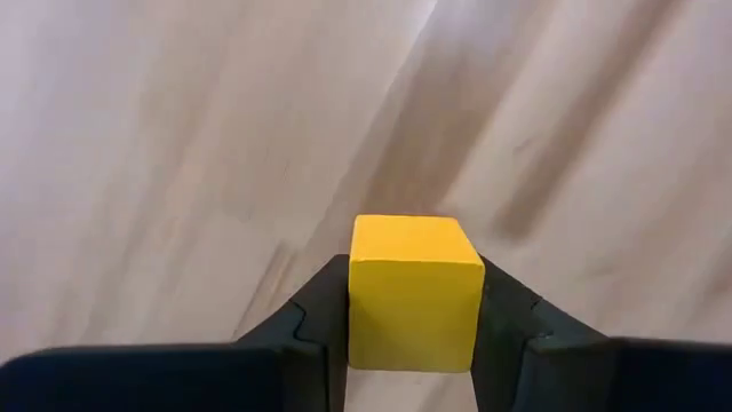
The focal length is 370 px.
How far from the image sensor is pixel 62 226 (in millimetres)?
157

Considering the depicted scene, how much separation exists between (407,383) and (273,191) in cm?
11.2

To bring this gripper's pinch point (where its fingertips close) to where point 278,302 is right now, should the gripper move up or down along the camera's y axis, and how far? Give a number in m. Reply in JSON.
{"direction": "down", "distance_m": 0.023}

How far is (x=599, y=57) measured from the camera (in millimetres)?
146

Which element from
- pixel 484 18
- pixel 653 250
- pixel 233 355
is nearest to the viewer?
pixel 233 355

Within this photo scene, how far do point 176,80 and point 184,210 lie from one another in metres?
0.052

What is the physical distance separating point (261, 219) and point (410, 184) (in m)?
0.065

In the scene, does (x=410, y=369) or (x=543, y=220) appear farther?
(x=543, y=220)

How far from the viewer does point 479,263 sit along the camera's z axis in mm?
81

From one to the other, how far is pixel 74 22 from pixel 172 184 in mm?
69

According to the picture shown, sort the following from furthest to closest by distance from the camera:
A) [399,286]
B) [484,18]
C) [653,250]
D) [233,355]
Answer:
1. [653,250]
2. [484,18]
3. [399,286]
4. [233,355]

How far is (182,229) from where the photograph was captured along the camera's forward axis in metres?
0.159

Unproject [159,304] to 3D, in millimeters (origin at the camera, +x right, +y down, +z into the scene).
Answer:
(-95, 43, 167)

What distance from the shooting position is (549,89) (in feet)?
0.488

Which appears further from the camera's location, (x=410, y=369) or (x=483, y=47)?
(x=483, y=47)

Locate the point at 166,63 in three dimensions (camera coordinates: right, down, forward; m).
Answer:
(-0.079, -0.057, 0.143)

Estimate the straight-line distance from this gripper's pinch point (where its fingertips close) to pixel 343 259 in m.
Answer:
0.019

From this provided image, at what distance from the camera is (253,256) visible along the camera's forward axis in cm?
16.2

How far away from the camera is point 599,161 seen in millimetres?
156

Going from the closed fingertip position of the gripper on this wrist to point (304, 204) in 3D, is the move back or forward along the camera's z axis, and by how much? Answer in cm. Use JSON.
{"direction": "forward", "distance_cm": 4.8}

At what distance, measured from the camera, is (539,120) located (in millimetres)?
152

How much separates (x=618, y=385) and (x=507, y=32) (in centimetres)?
13.6

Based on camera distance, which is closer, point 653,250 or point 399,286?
point 399,286

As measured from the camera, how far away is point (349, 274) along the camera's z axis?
3.22 inches

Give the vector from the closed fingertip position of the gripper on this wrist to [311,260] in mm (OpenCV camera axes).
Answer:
(-35, 3, 54)

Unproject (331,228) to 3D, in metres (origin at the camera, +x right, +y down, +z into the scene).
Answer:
(-0.016, 0.008, 0.160)

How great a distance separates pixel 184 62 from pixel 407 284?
125mm
